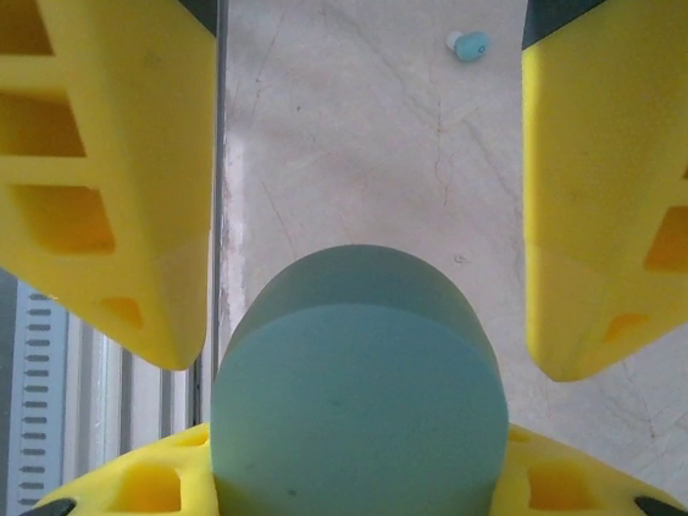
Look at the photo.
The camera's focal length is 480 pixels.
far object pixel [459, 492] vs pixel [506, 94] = Pixel [506, 94].
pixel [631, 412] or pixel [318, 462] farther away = Pixel [631, 412].
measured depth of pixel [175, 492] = 6.8 cm.
